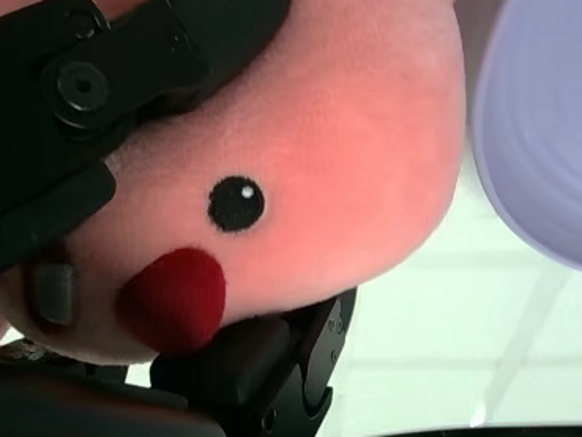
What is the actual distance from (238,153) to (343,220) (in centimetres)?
2.1

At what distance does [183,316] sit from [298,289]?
22 mm

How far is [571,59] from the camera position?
189mm

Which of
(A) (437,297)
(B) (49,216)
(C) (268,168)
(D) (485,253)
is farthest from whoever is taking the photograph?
(A) (437,297)

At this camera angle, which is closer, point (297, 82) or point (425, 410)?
point (297, 82)

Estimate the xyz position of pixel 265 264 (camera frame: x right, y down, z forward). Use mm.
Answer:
(-4, 8, 102)

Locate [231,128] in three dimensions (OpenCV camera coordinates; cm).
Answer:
(-0.9, -1.4, 9.6)

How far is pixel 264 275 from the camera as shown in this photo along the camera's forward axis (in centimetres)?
10.3

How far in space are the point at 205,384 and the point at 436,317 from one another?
236mm

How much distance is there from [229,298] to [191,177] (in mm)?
22

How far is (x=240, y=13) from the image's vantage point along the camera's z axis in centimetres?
9.1

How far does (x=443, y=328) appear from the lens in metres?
0.327

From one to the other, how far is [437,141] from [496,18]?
2.89 inches

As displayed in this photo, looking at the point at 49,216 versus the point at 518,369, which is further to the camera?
the point at 518,369

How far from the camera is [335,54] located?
10.0 cm

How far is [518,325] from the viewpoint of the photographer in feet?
1.068

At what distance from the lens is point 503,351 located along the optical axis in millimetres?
347

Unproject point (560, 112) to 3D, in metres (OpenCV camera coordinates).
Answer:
(0.083, -0.032, 0.201)

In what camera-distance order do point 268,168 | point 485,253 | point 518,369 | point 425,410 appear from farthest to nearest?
point 425,410
point 518,369
point 485,253
point 268,168

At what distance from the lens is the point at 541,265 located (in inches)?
11.23

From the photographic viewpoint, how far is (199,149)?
94mm

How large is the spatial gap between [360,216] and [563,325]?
0.262 m

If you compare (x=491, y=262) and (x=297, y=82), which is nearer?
(x=297, y=82)
